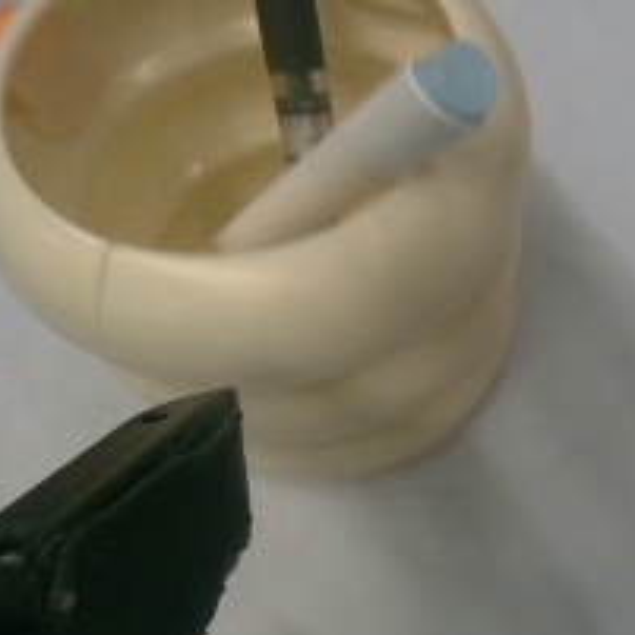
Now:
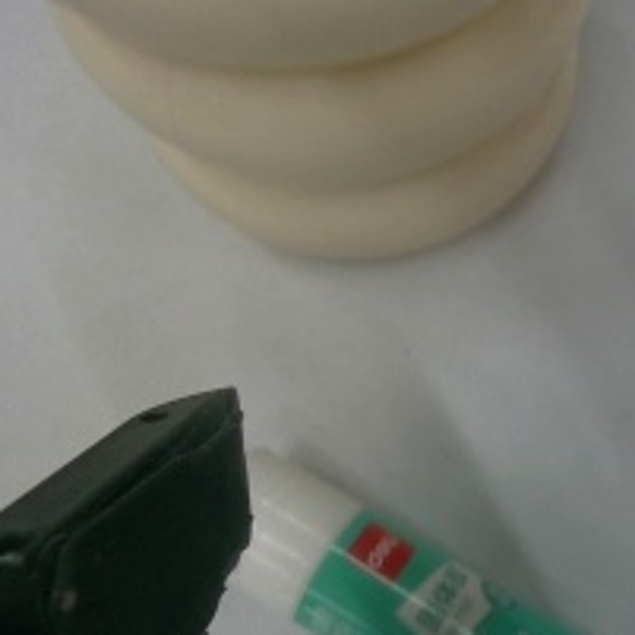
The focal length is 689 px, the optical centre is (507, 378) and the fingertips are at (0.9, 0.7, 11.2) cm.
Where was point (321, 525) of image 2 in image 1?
out of view
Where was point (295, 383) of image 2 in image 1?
[285, 591]
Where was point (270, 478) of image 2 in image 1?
out of view
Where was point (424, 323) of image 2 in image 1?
[400, 525]
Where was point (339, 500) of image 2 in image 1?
out of view
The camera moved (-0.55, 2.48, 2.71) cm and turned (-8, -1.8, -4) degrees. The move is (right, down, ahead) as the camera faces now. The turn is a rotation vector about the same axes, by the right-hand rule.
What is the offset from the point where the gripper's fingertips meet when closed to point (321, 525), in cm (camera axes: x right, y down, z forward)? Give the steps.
Match in image 1: out of view, so can't triangulate
Depth by eye ≈ 13.1 cm
Right of the camera = (x − centre x) × depth / focal length = (321 − 507) × 13.1 / 689 = -3.5 cm
Down from the camera = (y − centre y) × depth / focal length = (525 − 378) × 13.1 / 689 = 2.8 cm
Offset = (right, down, depth) − fingertips = (-3.5, 2.8, 13.1) − (0.9, 0.7, 11.2) = (-4.4, 2.1, 1.9) cm
Is that point where the fingertips would close? no
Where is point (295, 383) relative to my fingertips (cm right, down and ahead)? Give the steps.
Match in image 1: (285, 591)
Lens distortion: small
Without the rotation = (285, 591) rotated by (8, 1.8, 4) degrees = (305, 473)
Disparity in y = 473 − 383 = 90 px
Pixels from centre = 473 − 378 = 95 px
Depth = (focal length × move down − pixels from centre × move ahead) / disparity = (689 × 2.48 − 95 × 2.71) / 90 = (1708.72 − 257.45) / 90 = 1451.27 / 90 = 16.1 cm
Right of the camera = (x − centre x) × depth / focal length = (295 − 507) × 16.1 / 689 = -5.0 cm
Down from the camera = (y − centre y) × depth / focal length = (383 − 378) × 16.1 / 689 = 0.1 cm
Offset = (right, down, depth) − fingertips = (-5.0, 0.1, 16.1) − (0.9, 0.7, 11.2) = (-5.9, -0.6, 4.9) cm
Is that point where the fingertips would close? no
